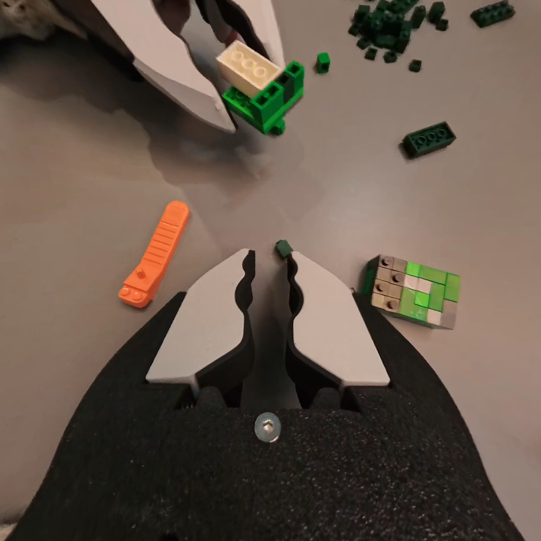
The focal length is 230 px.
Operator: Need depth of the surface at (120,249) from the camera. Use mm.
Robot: 154
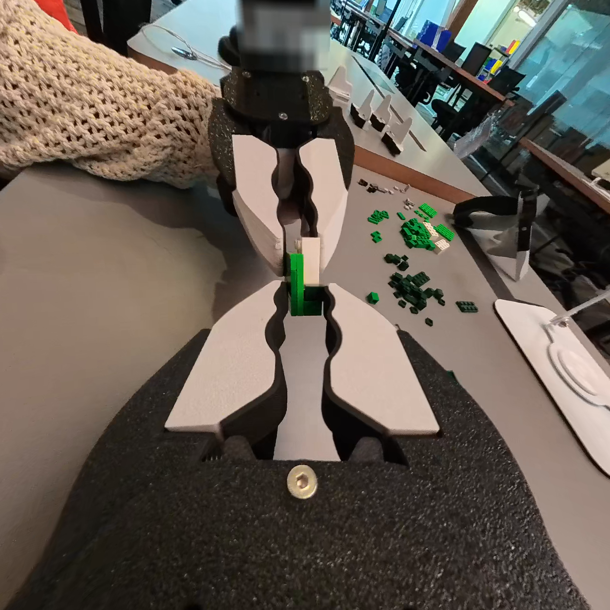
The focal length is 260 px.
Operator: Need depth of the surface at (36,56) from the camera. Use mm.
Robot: 189
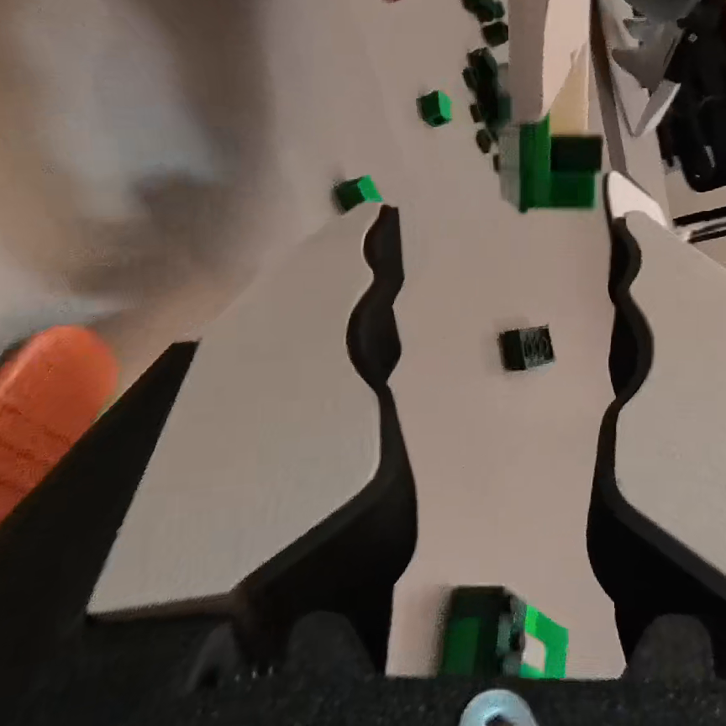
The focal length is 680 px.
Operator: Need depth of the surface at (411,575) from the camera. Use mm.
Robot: 200
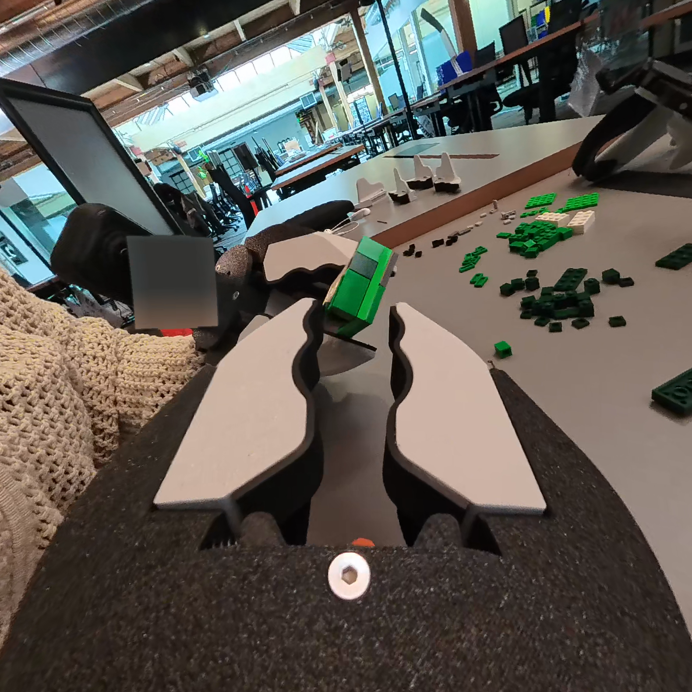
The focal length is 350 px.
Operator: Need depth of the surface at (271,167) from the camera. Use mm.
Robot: 3828
